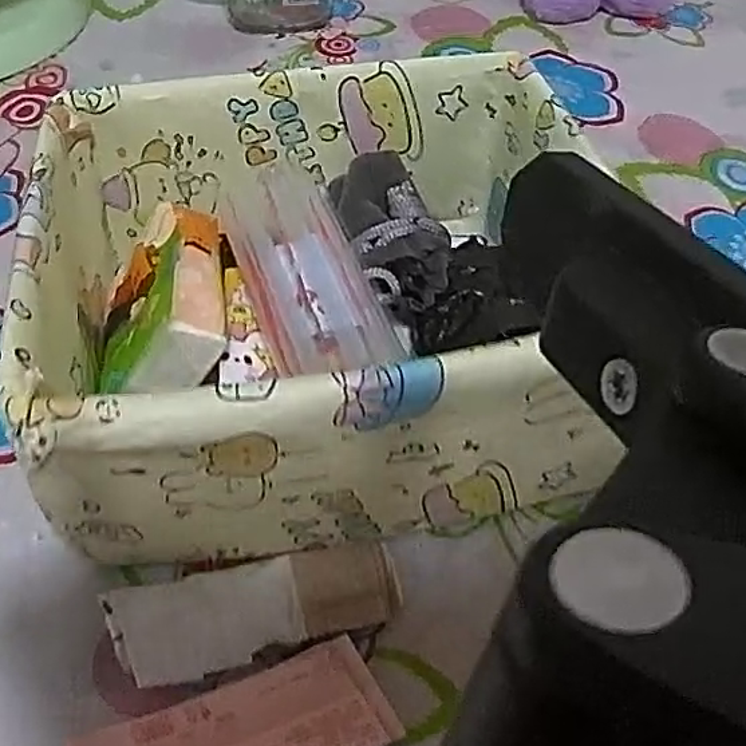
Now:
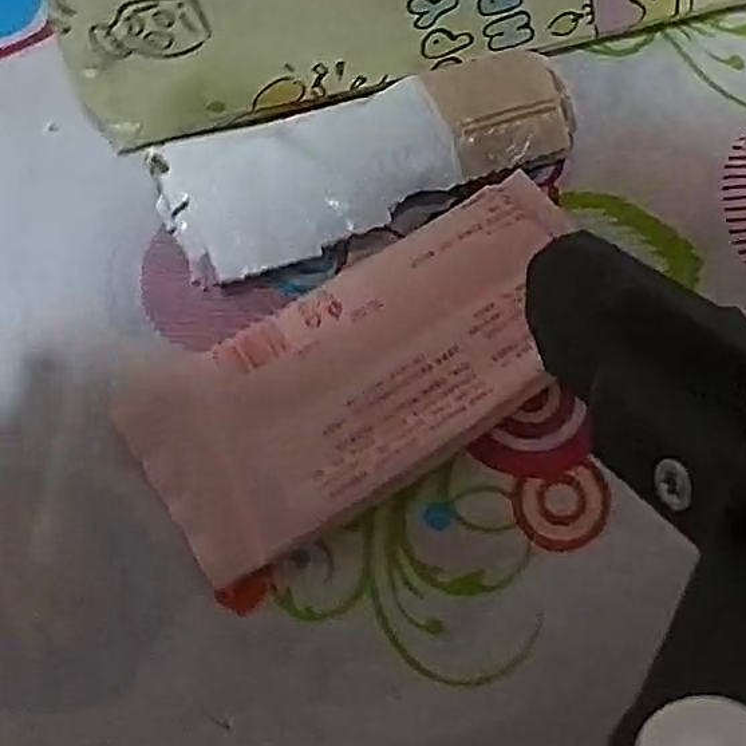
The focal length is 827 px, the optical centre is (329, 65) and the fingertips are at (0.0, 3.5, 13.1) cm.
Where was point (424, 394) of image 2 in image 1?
out of view
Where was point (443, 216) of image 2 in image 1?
[287, 661]
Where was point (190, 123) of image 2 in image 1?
[134, 565]
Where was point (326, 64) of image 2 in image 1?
[225, 548]
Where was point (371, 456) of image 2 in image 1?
out of view
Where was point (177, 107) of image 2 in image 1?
[124, 558]
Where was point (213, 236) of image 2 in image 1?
[136, 660]
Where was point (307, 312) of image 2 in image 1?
[189, 712]
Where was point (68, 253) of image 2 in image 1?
[46, 642]
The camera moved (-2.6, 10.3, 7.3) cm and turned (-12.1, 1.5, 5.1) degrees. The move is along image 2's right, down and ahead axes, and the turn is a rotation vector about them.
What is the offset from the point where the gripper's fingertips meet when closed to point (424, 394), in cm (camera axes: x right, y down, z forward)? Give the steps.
In image 1: out of view, so can't triangulate
Depth ≈ 13.0 cm
Right of the camera ≈ 1.6 cm
Down from the camera ≈ 5.5 cm
From the fingertips = (right, down, depth) - fingertips = (1.6, 5.5, 13.0) - (0.0, 3.5, 13.1) = (1.6, 2.0, -0.1) cm
Would closing now pinch that exact spot? no
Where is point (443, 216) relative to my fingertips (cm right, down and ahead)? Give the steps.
In image 1: (287, 661)
Lens distortion: too large to triangulate
Depth ≈ 15.7 cm
Right of the camera = (x - centre x) * depth / focal length = (443 - 329) * 15.7 / 827 = 2.2 cm
Down from the camera = (y - centre y) * depth / focal length = (216 - 65) * 15.7 / 827 = 2.9 cm
From the fingertips = (right, down, depth) - fingertips = (2.2, 2.9, 15.7) - (0.0, 3.5, 13.1) = (2.2, -0.6, 2.6) cm
Would closing now pinch that exact spot? no
